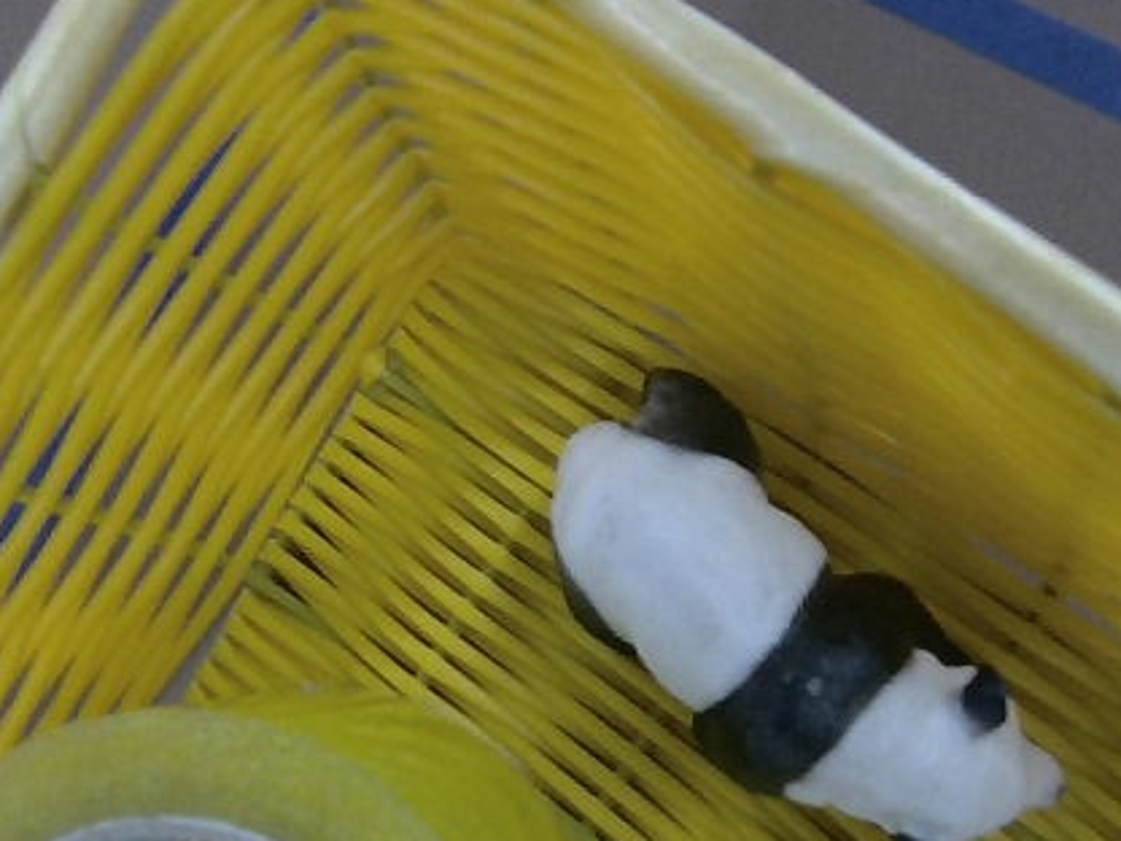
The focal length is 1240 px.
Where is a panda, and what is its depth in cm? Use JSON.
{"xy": [831, 699], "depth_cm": 15.6}
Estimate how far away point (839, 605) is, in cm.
16.2
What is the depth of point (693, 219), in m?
0.17
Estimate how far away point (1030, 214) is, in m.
0.20
